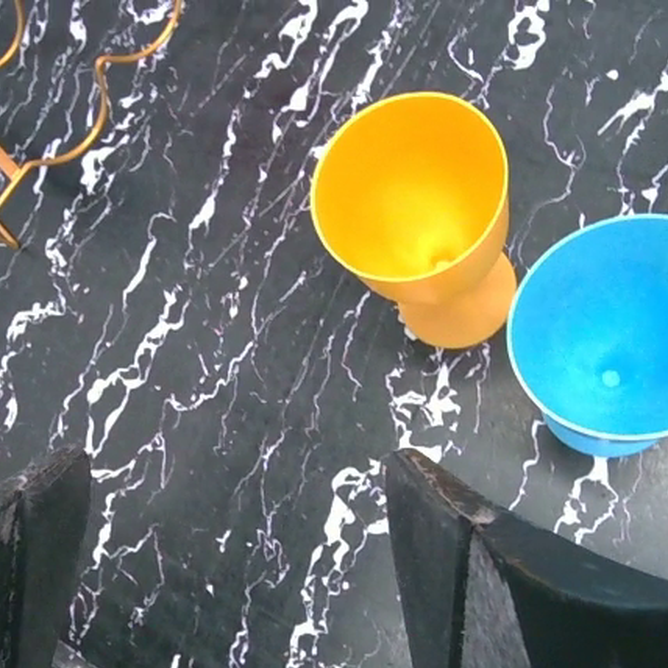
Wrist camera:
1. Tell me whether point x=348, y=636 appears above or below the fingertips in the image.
below
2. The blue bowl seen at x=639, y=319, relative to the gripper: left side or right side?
right
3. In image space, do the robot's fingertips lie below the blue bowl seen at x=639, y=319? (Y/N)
Y
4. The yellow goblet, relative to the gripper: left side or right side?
right
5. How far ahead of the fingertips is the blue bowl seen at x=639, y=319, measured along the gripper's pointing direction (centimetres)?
13.6 centimeters
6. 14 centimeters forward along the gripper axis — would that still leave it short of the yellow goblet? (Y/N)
Y
